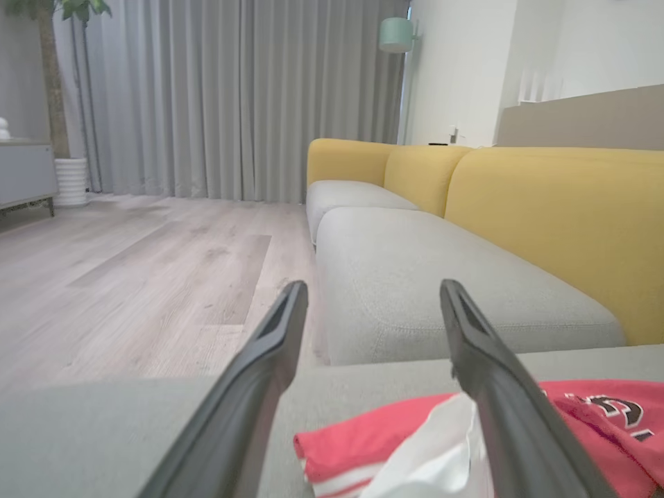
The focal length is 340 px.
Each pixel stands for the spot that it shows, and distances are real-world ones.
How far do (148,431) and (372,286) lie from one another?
460 mm

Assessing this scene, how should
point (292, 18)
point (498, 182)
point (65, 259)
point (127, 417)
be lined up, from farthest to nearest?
point (292, 18) → point (65, 259) → point (498, 182) → point (127, 417)

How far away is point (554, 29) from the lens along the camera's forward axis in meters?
1.59

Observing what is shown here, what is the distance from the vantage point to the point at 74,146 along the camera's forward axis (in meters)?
2.98

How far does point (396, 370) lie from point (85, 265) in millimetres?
1704

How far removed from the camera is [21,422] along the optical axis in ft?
0.96

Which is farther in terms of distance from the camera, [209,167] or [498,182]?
[209,167]

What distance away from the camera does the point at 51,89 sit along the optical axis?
2.51 m

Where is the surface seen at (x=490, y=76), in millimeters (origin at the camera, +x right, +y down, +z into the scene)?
(854, -931, 1763)

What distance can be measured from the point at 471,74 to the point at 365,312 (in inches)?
77.34

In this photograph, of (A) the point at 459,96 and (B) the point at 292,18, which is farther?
(B) the point at 292,18

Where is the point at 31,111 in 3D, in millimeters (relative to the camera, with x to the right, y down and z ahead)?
(-2113, -972, 2582)

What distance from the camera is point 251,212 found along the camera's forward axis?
2.96 m

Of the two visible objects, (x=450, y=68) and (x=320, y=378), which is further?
(x=450, y=68)

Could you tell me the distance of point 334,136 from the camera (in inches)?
134.74

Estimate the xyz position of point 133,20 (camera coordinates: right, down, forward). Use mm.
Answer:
(-1654, -1916, 3034)

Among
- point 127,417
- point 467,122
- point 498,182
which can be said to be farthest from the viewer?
point 467,122

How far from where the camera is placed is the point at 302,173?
11.452ft

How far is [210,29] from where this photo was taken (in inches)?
122.18

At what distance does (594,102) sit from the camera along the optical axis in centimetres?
110.9

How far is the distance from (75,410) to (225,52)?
11.431 ft

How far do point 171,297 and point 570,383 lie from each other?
4.430 feet

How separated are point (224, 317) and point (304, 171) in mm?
2484
